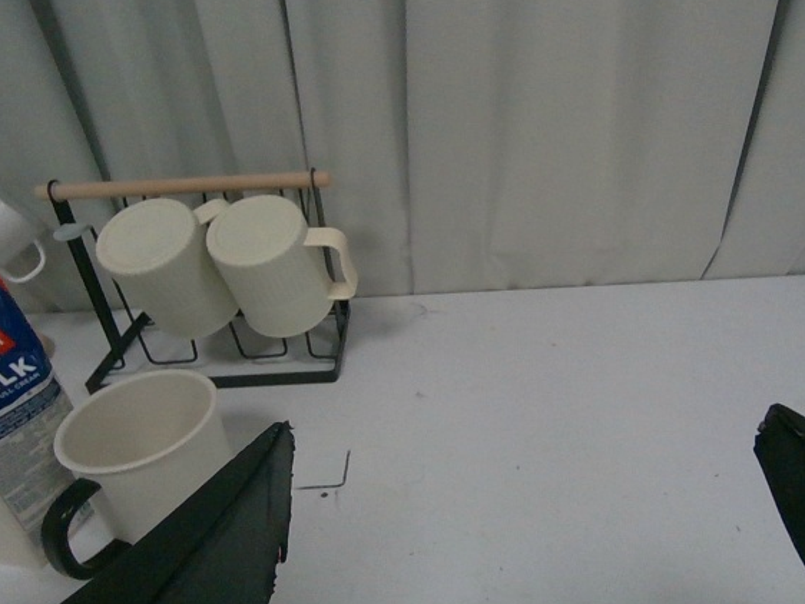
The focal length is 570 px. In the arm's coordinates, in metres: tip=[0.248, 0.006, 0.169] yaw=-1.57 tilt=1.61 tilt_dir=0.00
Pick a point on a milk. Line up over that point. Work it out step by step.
Milk: pixel (25, 442)
Where the gripper would land: below the picture
Error right in the picture: about -0.267 m
Error up in the picture: about 0.177 m
Picture right, in the arm's axes = (cos(yaw), sin(yaw)) = (cos(-1.57), sin(-1.57)) = (0.001, -1.000)
Picture up, in the arm's axes = (-sin(yaw), cos(yaw)) = (1.000, 0.001)
Move = error right * picture right + error up * picture up = -0.267 * (0.001, -1.000) + 0.177 * (1.000, 0.001) = (0.177, 0.267) m
Target = tip + move = (0.248, 0.006) + (0.177, 0.267) = (0.425, 0.273) m
Length of the move = sqrt(0.177^2 + 0.267^2) = 0.320 m
Lined up already (within 0.02 m)? 0.320 >= 0.02, so no
